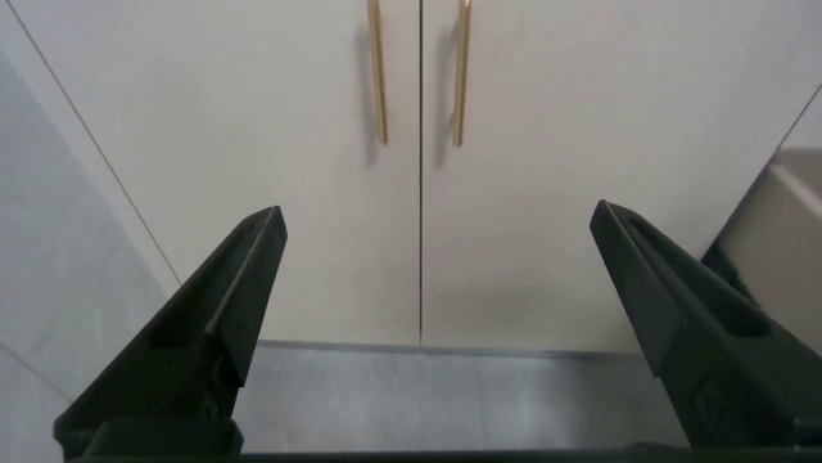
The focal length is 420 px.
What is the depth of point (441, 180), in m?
0.517
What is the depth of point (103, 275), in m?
0.558
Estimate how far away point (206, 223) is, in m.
0.575
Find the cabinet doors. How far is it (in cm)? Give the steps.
Position in the image: (552, 167)
Edges: (423, 176), (757, 176)
Span in the image = 757 - 423 = 334 px
Physical span: about 40.0 cm
Distance = focal length * physical span / span in the image = 420 * 40.0 / 334 = 50.3 cm
